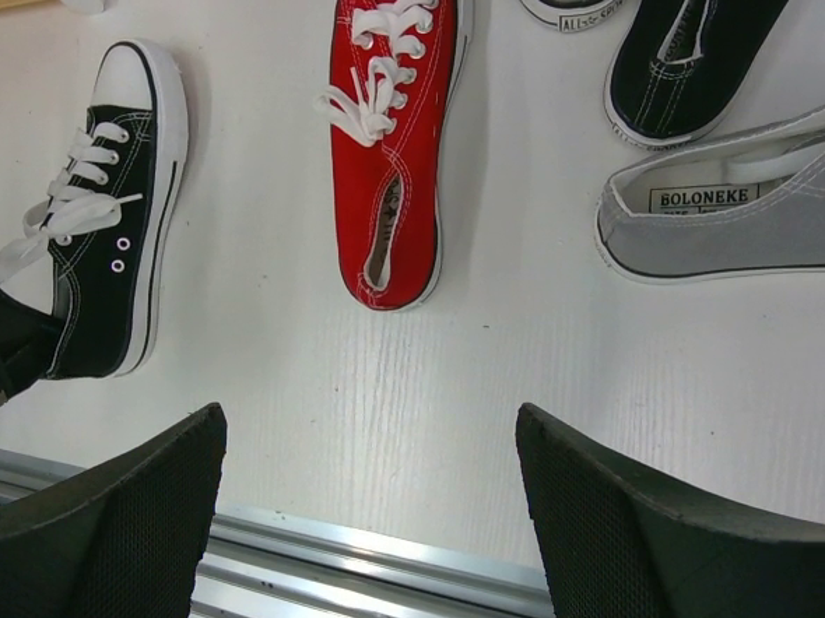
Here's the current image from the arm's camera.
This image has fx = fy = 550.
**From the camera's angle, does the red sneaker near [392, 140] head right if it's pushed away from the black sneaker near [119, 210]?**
yes

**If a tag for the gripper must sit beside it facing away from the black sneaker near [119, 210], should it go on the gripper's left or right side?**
right

